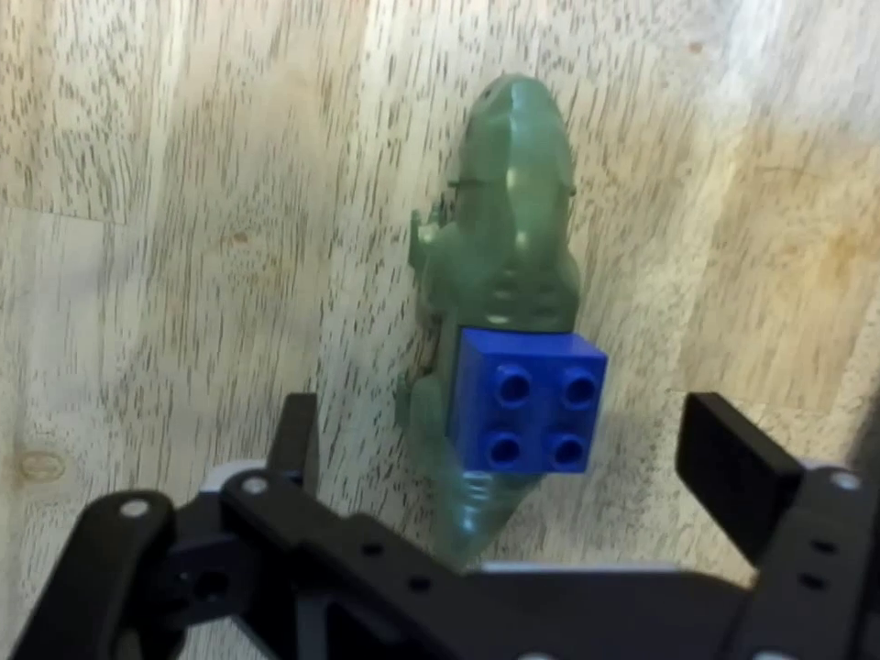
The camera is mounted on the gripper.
1. How far is the toy animal from me, looking through this camera? Reply in plain English.
The toy animal lies at roughly 17.3 cm from the camera.
2. Width across the blue block, please. Reply in plain English.
To grasp the blue block, the gripper must open about 3.6 cm.
3. How far is the toy animal at (509, 242) away from the blue block at (530, 404)? Reply in plain English.
The distance from the toy animal to the blue block is 4.2 cm.
4. the blue block or the table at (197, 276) nearer to camera
Reply in plain English.
Weighing the blue block against the table for camera distance, the nearer is the blue block.
